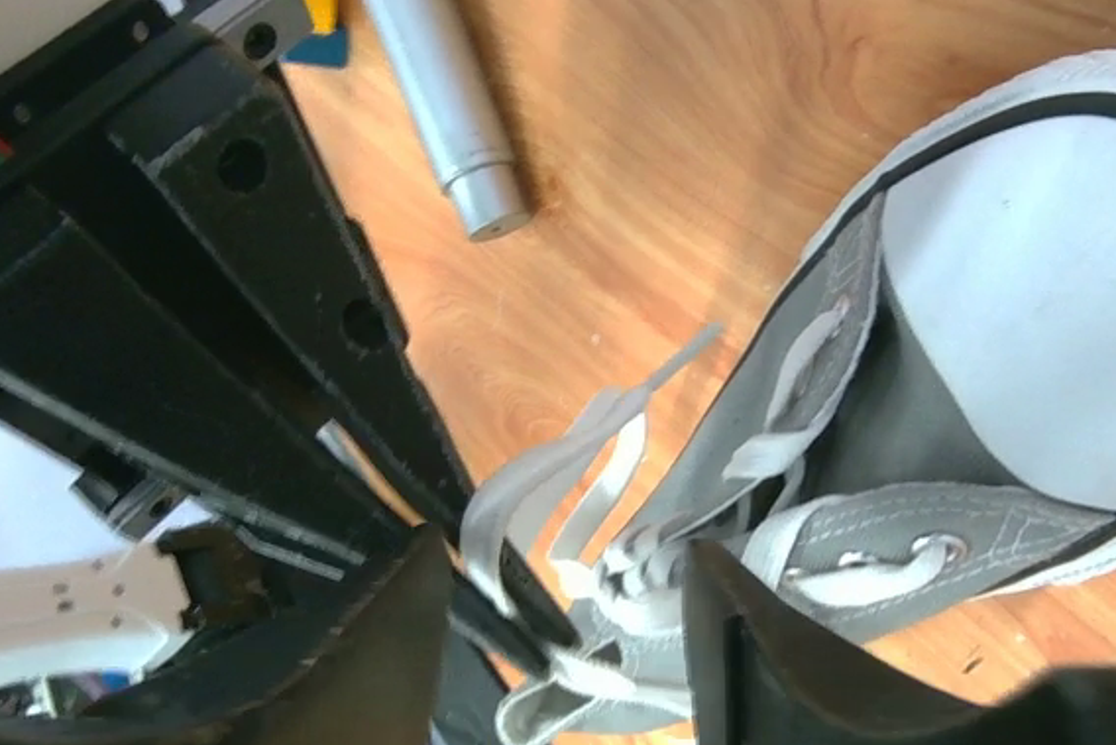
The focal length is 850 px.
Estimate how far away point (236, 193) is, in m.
0.119
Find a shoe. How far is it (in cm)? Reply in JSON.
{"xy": [1065, 335], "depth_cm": 12.9}
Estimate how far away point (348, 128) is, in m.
0.448
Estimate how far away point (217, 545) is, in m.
0.526
